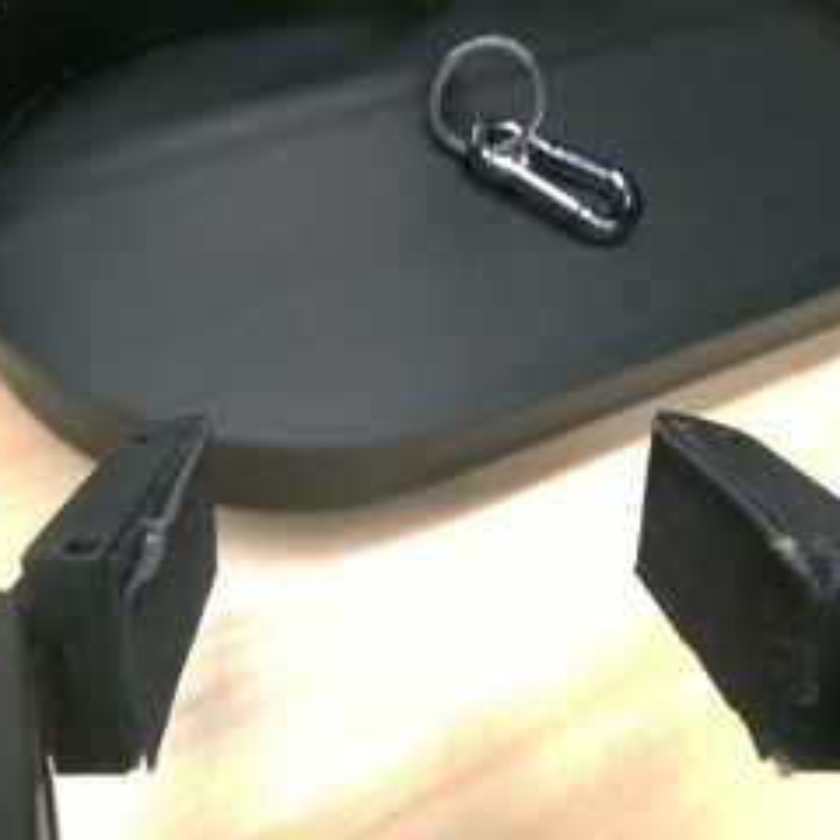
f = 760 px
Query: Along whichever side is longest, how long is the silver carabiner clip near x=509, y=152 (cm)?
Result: 4.8 cm.
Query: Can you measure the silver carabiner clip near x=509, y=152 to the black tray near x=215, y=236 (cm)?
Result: 8.0 cm.
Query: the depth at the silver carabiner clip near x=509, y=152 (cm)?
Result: 19.9 cm.
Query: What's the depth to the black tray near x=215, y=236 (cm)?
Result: 18.2 cm.
